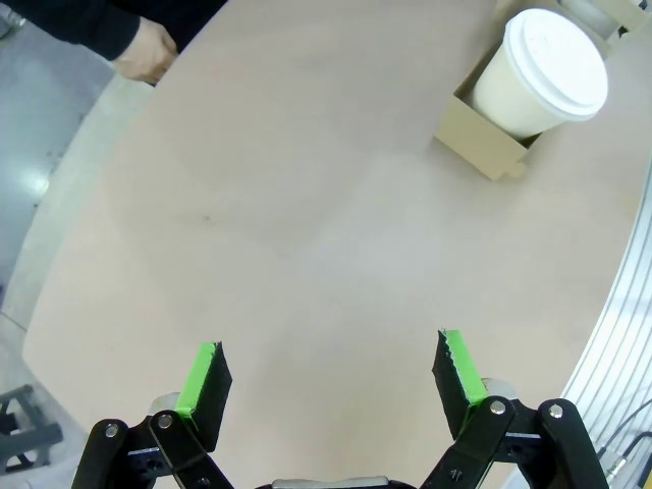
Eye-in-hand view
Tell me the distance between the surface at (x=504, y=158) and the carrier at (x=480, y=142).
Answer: roughly 0.03m
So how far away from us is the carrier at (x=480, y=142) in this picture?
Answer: roughly 0.32m
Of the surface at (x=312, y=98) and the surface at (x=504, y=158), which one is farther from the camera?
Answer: the surface at (x=312, y=98)
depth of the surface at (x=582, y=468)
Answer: roughly 0.06m
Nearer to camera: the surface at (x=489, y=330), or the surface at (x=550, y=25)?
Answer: the surface at (x=550, y=25)
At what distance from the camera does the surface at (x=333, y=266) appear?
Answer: roughly 0.37m
